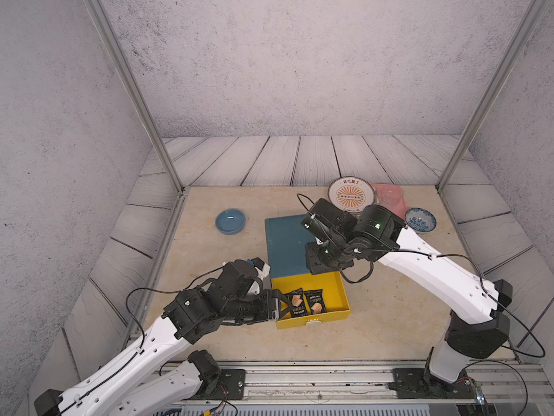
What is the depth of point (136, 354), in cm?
44.1
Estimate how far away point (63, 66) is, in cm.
65.4
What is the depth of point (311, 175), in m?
1.233
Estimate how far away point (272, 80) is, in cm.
92.3
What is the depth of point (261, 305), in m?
0.614
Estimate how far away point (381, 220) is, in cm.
44.9
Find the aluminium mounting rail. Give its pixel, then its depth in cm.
(266, 383), 76.1 cm
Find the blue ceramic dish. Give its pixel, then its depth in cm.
(231, 221), 110.2 cm
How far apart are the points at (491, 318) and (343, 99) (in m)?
0.790
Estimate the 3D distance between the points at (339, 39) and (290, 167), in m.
0.514
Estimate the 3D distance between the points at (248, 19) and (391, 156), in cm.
72.8
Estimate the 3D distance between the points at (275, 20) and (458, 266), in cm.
78.6
